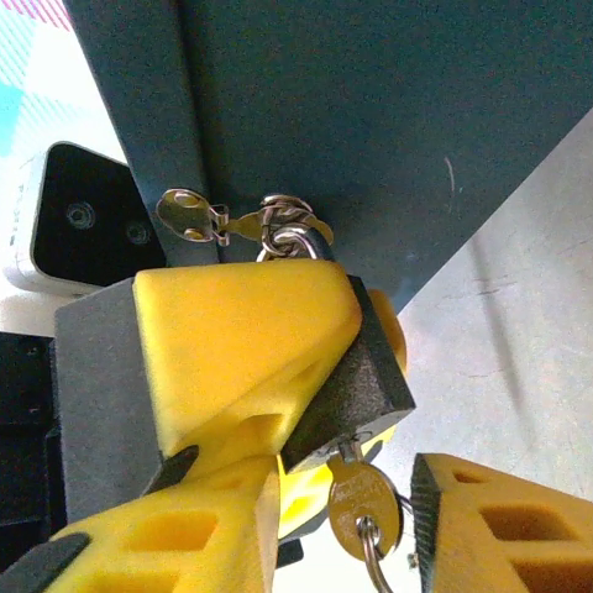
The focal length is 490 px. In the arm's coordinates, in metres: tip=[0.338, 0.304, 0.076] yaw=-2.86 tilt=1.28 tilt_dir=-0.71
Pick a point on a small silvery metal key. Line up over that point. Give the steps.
Small silvery metal key: at (366, 509)
Where the gripper would land: (346, 481)
Error right in the picture ≈ 0.008 m
Error up in the picture ≈ -0.005 m
Picture right, in the arm's axes = (cos(yaw), sin(yaw)) = (cos(-2.86), sin(-2.86)) = (-0.961, -0.278)
Picture up, in the arm's axes = (-sin(yaw), cos(yaw)) = (0.278, -0.961)
Move = error right × picture right + error up × picture up = 0.008 × (-0.961, -0.278) + (-0.005) × (0.278, -0.961) = (-0.009, 0.003) m
Goal = tip + move = (0.338, 0.304) + (-0.009, 0.003) = (0.329, 0.307) m
Length of the move = √((-0.009)² + 0.003²) = 0.009 m
Already lined up (within 0.02 m)? 0.009 < 0.02, so yes
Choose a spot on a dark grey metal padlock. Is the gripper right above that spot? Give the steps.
Dark grey metal padlock: at (370, 389)
Where the gripper would land: (346, 481)
Error right in the picture ≈ 0.019 m
Error up in the picture ≈ 0.012 m
Picture right, in the arm's axes = (cos(yaw), sin(yaw)) = (cos(-2.86), sin(-2.86)) = (-0.961, -0.278)
Picture up, in the arm's axes = (-sin(yaw), cos(yaw)) = (0.278, -0.961)
Move = error right × picture right + error up × picture up = 0.019 × (-0.961, -0.278) + 0.012 × (0.278, -0.961) = (-0.015, -0.017) m
Goal = tip + move = (0.338, 0.304) + (-0.015, -0.017) = (0.323, 0.287) m
Length of the move = √((-0.015)² + (-0.017)²) = 0.023 m
Lined up (within 0.02 m)? 0.023 ≥ 0.02, so no
